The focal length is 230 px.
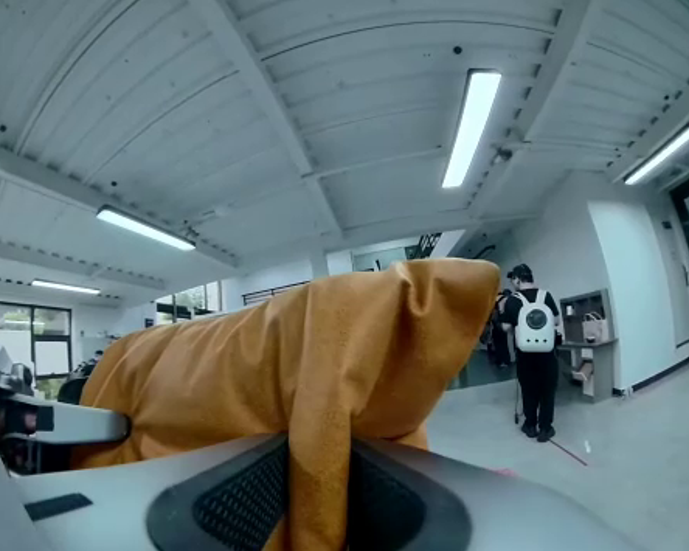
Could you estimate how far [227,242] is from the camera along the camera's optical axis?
327.1 centimetres

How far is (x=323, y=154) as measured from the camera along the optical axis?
210.8 centimetres

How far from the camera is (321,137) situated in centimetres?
191.2

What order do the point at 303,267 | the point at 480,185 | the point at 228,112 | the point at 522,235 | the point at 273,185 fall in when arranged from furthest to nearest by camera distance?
1. the point at 303,267
2. the point at 522,235
3. the point at 480,185
4. the point at 273,185
5. the point at 228,112

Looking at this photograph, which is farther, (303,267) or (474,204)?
(303,267)

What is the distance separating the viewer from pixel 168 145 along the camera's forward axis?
1.505 meters

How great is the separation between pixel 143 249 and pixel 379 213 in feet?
11.350

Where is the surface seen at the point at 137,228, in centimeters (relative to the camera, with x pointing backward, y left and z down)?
(-178.6, 198.1, -53.4)

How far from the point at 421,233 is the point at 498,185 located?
1285mm

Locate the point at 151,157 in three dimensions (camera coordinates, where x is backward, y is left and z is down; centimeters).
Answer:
(-153.9, 158.2, -107.7)

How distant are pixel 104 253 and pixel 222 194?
7.416 ft

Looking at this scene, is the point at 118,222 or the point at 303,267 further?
the point at 303,267

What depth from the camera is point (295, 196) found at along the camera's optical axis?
2.638 metres

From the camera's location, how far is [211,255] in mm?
3189

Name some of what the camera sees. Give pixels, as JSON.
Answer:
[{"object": "cloth", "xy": [317, 422]}]

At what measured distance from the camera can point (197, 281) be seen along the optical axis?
12.526ft

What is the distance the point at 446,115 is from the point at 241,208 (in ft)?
7.516

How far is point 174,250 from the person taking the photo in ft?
9.914
